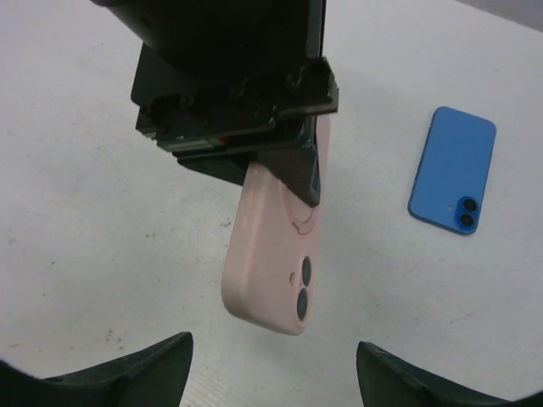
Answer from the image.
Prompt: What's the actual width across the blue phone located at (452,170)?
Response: Roughly 7 cm.

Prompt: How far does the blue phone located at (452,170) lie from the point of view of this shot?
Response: Roughly 33 cm.

